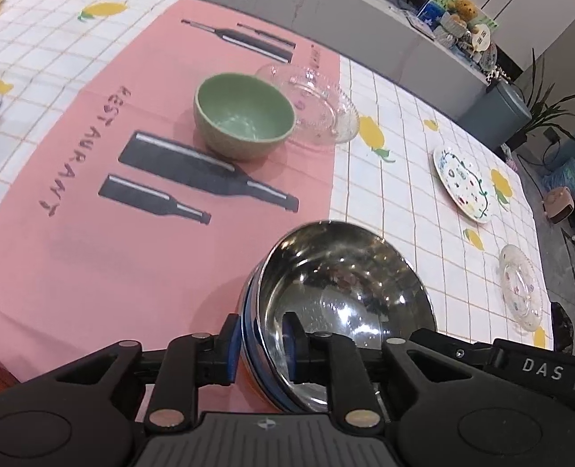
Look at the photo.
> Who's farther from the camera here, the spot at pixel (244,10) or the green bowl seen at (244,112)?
The spot at pixel (244,10).
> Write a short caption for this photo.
Robot gripper above a table with bowls and plates
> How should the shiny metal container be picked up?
Grip it gently by its rim and keep it level as you lift.
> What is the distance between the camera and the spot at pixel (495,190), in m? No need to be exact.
Around 0.55 m.
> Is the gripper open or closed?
Open
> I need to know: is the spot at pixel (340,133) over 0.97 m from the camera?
No.
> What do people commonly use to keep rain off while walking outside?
An umbrella
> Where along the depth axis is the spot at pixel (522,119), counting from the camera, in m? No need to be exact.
Around 1.23 m.
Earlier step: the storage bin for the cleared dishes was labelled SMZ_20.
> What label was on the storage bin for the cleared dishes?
SMZ_20
